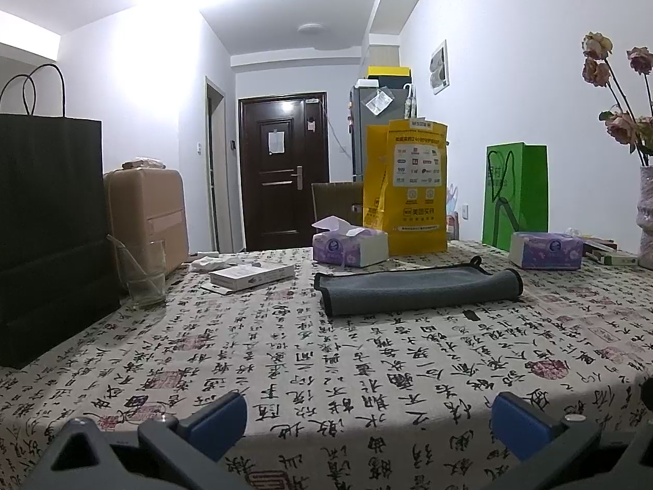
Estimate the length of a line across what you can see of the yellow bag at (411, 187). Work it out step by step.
Real span ≈ 19.2 cm
Edge pixels: (364, 187), (446, 187)
Apparent span = 446 - 364 = 82 px
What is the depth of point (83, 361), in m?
0.358
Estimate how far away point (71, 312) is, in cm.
43.2
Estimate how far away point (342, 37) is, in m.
3.756
